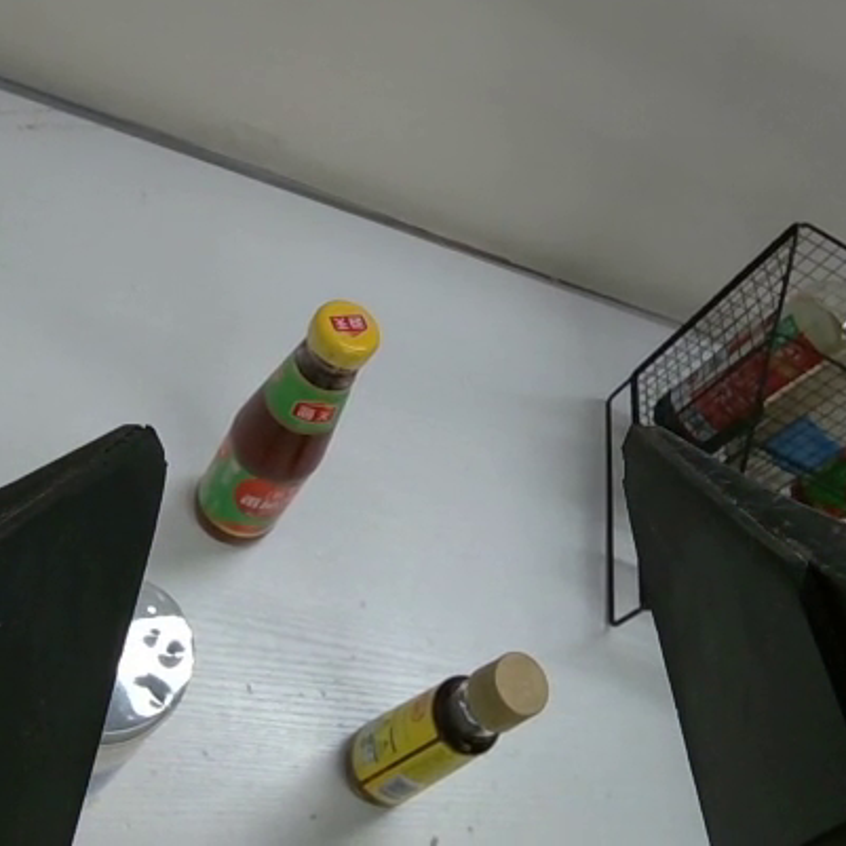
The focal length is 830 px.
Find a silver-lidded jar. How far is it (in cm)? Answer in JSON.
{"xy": [152, 678], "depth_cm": 28.8}
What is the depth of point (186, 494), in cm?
49.5
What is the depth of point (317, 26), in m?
0.62
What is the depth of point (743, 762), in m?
0.10
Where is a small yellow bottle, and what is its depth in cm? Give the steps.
Position in the image: (439, 731)
Opposite edges: (426, 693), (467, 761)
Apparent span = √((467 − 426)² + (761 − 693)²) = 79 px
Real span ≈ 3.5 cm
Depth = focal length × real span ÷ apparent span = 830 × 3.5 ÷ 79 = 36.8 cm
